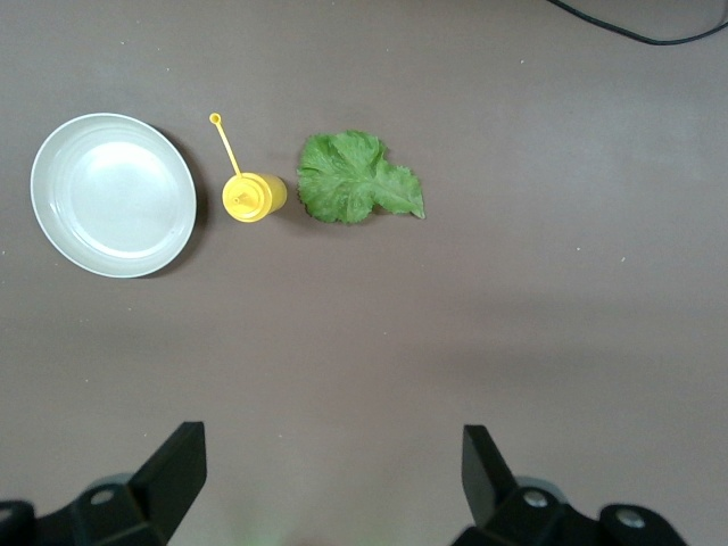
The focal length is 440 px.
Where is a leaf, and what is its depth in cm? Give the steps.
Position in the image: (347, 176)
Opposite edges: (300, 180), (411, 172)
Size in pixels = √((411 − 300)² + (180 − 172)²) = 111 px
Physical size ≈ 14.0 cm
Distance from the camera = focal length × physical size / size in pixels = 440 × 14.0 / 111 = 55.5 cm
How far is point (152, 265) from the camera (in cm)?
55.5
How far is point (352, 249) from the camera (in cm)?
57.9
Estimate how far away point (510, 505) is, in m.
0.103
